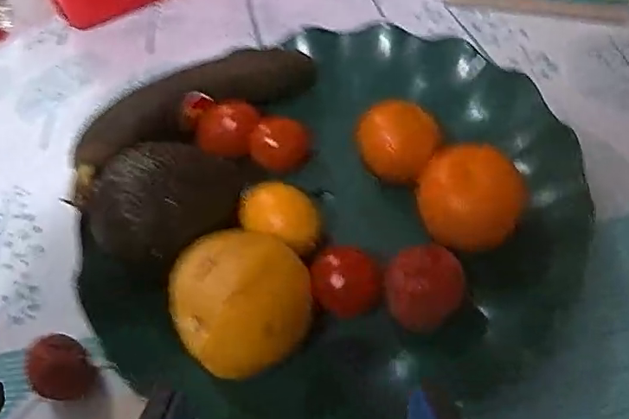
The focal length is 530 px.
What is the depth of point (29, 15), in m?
0.482
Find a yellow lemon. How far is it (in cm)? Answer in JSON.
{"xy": [240, 302], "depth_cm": 17.7}
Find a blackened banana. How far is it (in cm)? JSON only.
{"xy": [202, 85], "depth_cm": 26.8}
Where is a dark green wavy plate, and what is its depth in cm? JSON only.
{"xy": [547, 141], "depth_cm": 22.2}
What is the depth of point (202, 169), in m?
0.222
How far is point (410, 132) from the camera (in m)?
0.224
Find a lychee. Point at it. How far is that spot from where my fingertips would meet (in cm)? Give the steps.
Where the fingertips would meet: pixel (303, 397), depth: about 12.9 cm
Lychee: pixel (423, 283), depth: about 19.0 cm
Ahead = object depth - fingertip depth = 19.0 - 12.9 = 6.1 cm
Right of the fingertips: about 4.4 cm
Down from the fingertips: about -2.5 cm
Distance = sqrt(ahead^2 + right^2 + down^2) = sqrt(6.1^2 + 4.4^2 + (-2.5)^2) = 7.9 cm
